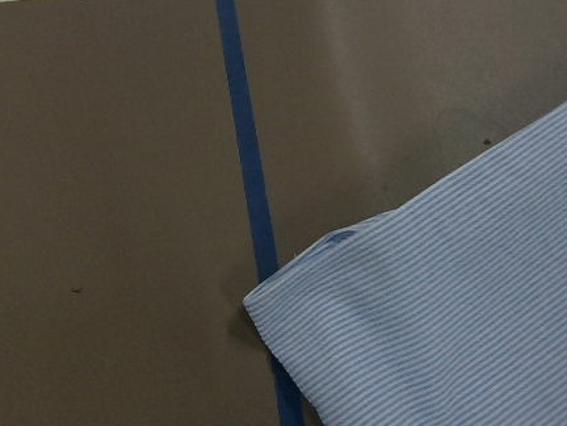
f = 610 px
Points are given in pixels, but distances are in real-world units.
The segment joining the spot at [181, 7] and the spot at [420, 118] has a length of 0.14 m.
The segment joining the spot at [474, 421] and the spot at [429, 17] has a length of 0.21 m.
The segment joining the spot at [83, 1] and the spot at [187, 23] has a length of 0.06 m.
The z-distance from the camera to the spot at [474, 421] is 0.26 m.
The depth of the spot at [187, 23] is 0.32 m.
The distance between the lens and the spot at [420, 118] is 0.31 m.
